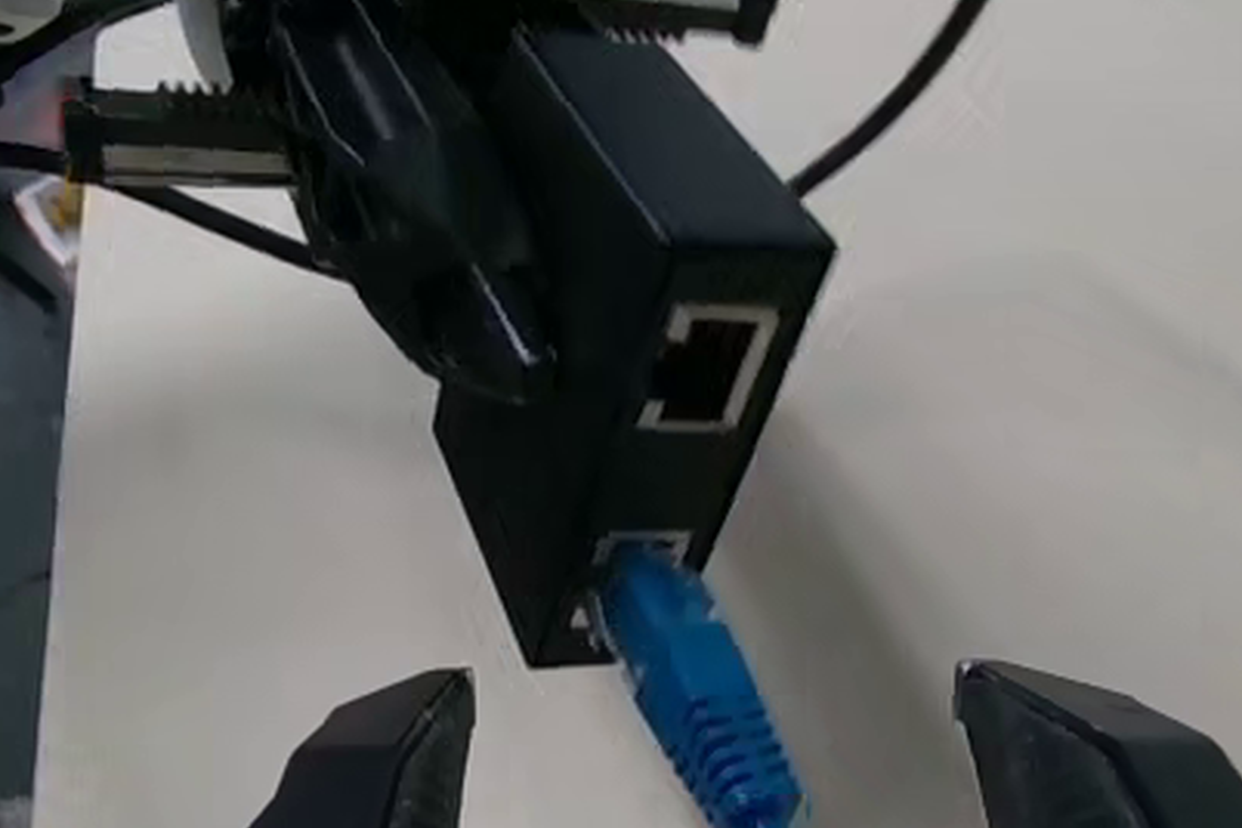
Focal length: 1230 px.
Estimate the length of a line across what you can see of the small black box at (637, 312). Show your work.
True size ≈ 6.6 cm
Opposite edges: (581, 663), (678, 65)
Size in the image = sqrt((678 - 581)^2 + (663 - 65)^2) = 606 px
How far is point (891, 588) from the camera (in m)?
0.242
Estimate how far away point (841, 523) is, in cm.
25.5
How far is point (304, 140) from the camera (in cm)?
15.5
